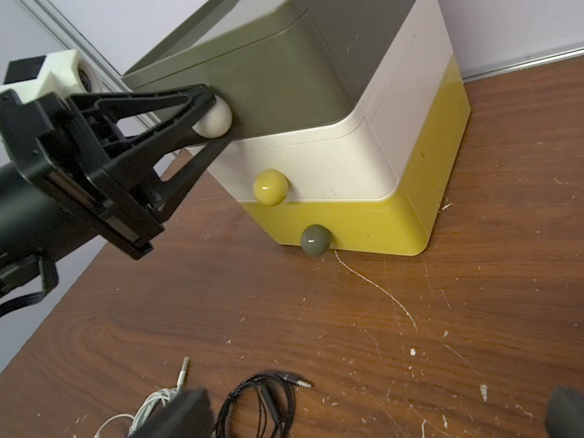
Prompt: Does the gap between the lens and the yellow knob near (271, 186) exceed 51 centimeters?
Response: No

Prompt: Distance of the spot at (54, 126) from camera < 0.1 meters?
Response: No

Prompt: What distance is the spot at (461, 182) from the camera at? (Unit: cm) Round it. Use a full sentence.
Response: The spot at (461, 182) lies at roughly 33 centimeters from the camera.

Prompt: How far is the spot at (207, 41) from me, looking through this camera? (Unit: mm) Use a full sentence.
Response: The camera sees the spot at (207, 41) at a depth of 231 millimeters.

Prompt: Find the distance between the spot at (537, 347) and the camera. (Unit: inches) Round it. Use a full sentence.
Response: The spot at (537, 347) appears at a camera distance of 8 inches.

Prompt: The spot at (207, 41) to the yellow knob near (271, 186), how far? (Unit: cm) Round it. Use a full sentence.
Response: The real-world distance between the spot at (207, 41) and the yellow knob near (271, 186) is approximately 11 centimeters.

